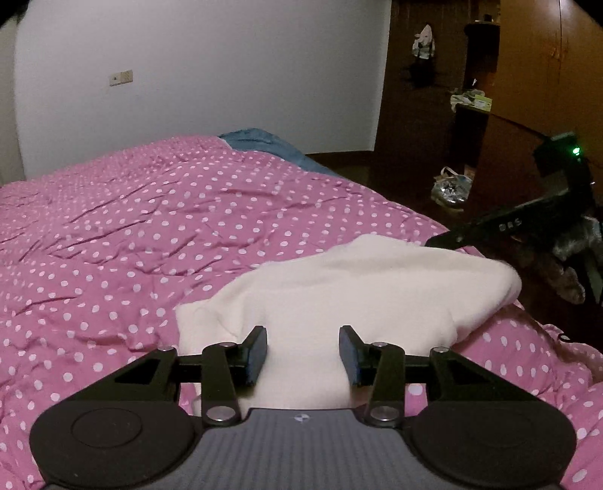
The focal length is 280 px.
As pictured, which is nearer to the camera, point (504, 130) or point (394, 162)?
point (504, 130)

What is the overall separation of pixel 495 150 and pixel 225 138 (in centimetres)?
145.7

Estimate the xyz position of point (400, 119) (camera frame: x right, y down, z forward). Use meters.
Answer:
(0.940, -1.394, 2.317)

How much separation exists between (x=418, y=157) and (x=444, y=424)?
2.648m

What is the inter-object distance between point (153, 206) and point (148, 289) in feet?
0.473

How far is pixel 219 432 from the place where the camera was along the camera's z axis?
0.173 ft

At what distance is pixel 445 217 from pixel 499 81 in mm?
1030

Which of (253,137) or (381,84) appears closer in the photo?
(253,137)

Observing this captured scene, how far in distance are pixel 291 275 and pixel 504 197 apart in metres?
1.625

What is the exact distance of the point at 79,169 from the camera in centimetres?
73.9

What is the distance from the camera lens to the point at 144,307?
0.258 metres

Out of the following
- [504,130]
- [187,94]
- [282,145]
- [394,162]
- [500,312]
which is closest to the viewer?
[500,312]

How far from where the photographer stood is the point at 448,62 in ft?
5.336

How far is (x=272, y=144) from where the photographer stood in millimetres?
1001

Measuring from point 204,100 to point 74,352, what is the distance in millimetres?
2085

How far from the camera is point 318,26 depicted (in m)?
1.741

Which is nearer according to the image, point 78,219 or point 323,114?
point 78,219

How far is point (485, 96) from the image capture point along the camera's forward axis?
56.22 inches

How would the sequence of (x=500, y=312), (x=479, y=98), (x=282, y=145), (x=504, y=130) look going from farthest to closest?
(x=479, y=98) → (x=504, y=130) → (x=282, y=145) → (x=500, y=312)

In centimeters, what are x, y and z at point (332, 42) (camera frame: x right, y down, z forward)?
(26.5, -196.3, 189.3)

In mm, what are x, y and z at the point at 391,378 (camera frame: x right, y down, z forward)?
(27, 35, 77)

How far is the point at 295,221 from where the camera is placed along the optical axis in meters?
0.414

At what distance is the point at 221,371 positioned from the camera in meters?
0.081
